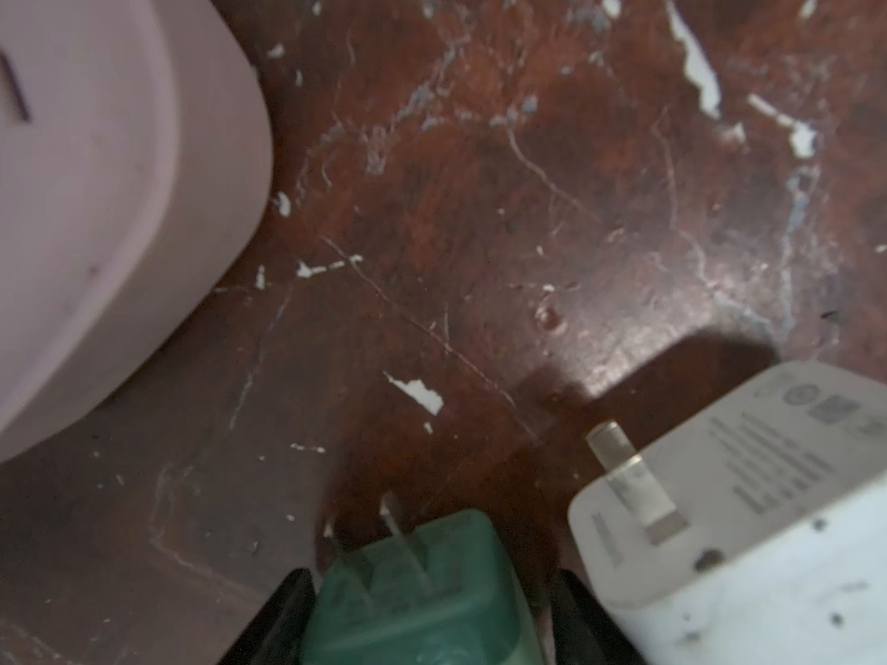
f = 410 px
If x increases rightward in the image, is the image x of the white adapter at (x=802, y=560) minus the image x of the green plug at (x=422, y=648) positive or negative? Positive
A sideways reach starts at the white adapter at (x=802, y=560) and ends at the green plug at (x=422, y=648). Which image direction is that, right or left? Left
